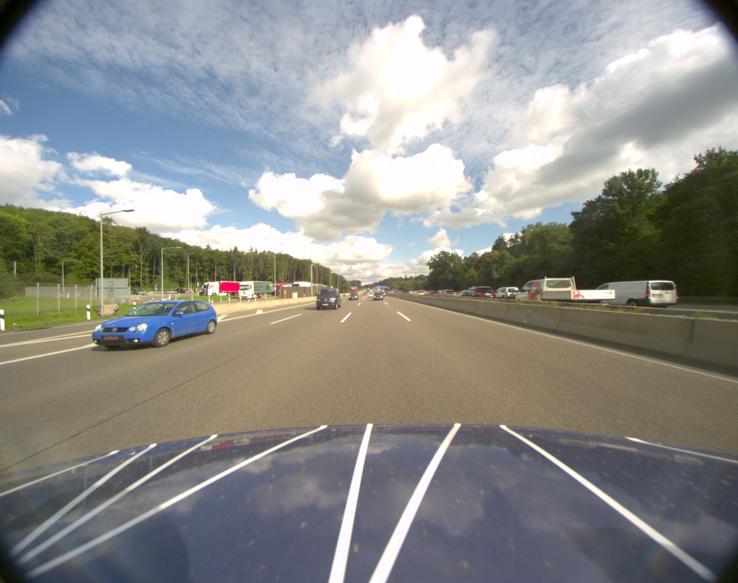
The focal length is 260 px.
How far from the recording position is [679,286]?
51.6 ft

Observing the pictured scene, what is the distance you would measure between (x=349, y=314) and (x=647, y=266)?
39.9 meters

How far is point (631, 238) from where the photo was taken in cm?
3590

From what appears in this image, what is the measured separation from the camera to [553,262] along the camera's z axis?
52.4 metres

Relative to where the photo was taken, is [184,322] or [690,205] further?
[690,205]

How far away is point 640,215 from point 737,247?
43.6ft

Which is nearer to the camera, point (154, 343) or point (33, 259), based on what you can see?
point (154, 343)

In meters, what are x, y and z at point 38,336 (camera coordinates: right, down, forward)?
(-15.91, 2.00, 12.40)

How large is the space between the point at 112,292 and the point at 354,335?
86.6ft

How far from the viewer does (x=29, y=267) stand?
3023 inches

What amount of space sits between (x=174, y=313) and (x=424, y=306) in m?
20.0

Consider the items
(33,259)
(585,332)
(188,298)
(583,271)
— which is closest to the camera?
(585,332)

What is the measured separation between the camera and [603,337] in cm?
702

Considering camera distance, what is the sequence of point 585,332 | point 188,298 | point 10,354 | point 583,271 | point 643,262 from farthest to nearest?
point 188,298, point 583,271, point 643,262, point 10,354, point 585,332

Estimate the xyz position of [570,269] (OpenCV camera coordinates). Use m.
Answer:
(34.99, -4.43, 45.37)

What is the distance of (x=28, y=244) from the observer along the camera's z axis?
249 ft

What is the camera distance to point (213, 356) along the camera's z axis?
23.5 ft

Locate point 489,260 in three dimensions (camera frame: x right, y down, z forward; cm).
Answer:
(3538, -994, 7715)

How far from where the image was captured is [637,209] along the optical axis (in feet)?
123

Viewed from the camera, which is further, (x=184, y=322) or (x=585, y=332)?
(x=184, y=322)

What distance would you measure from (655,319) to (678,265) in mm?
36296

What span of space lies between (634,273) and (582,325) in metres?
38.9

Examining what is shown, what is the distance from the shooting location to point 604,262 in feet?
127
